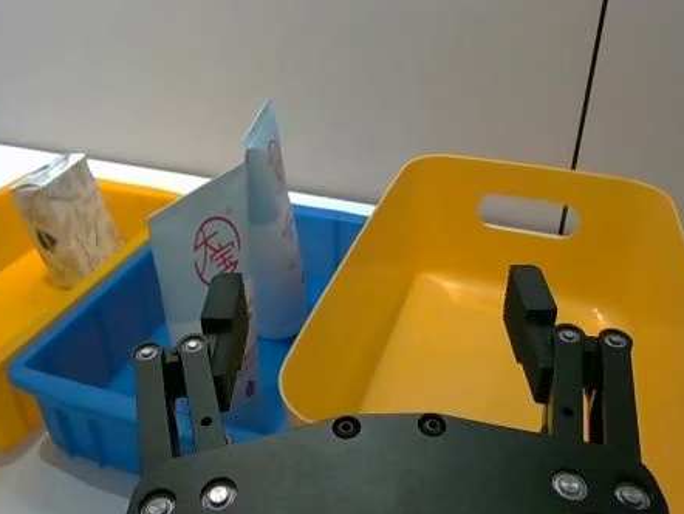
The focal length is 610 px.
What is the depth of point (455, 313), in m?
0.456
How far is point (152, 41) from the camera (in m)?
0.618
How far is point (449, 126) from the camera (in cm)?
54.3
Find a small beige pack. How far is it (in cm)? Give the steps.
Pixel: (65, 220)
Edges: (31, 236), (105, 203)
Span in the image = sqrt((105 - 31)**2 + (236 - 203)**2) = 81 px
True span ~ 6.2 cm
Distance = focal length * true span / span in the image = 610 * 6.2 / 81 = 46.7 cm
